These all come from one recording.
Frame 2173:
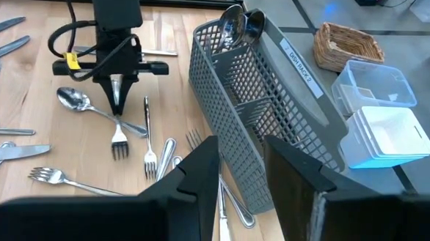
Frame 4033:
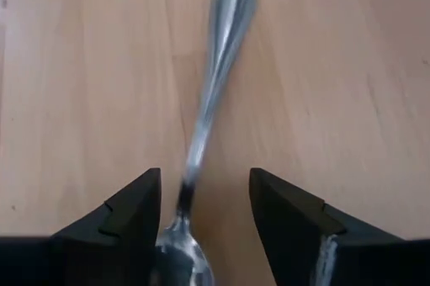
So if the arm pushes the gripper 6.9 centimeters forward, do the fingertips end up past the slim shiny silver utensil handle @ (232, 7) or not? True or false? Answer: true
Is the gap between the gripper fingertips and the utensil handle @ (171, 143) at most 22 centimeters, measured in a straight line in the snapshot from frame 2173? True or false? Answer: false
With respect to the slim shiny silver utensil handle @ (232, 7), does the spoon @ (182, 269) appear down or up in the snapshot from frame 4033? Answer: down
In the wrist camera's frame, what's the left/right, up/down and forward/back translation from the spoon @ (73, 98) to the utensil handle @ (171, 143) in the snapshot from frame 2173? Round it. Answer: right: 18 centimeters / down: 8 centimeters / forward: 0 centimeters
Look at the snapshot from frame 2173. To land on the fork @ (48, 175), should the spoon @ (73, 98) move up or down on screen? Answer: down
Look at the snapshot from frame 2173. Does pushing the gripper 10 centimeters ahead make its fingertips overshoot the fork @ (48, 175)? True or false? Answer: false
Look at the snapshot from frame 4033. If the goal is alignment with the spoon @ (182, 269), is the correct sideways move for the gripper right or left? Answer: left
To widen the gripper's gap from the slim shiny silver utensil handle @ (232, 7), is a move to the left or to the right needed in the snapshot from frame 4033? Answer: left
